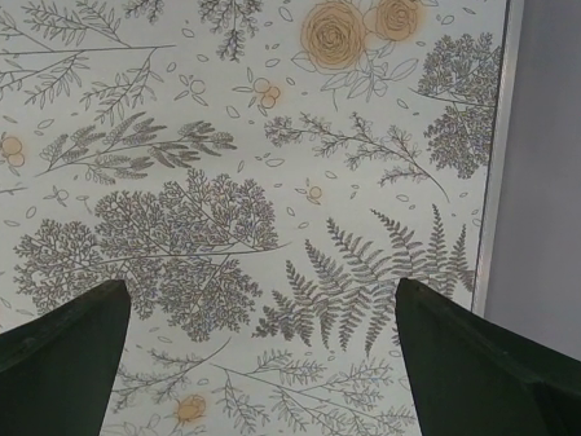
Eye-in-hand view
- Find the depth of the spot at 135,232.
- 29.4 cm
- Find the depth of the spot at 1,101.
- 26.2 cm
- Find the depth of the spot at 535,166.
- 34.4 cm
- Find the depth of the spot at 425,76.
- 31.9 cm
